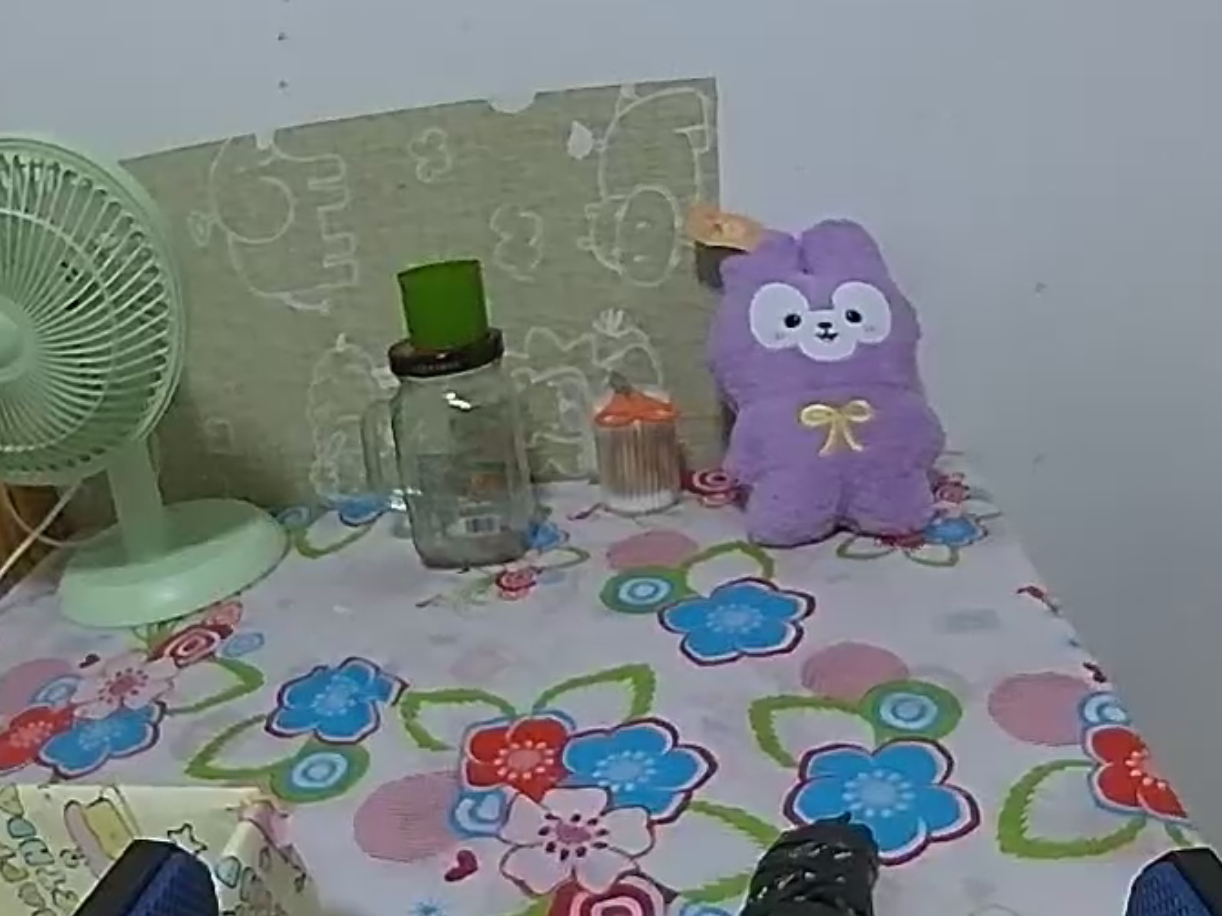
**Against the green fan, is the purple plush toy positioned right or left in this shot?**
Right.

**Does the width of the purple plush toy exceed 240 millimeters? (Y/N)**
N.

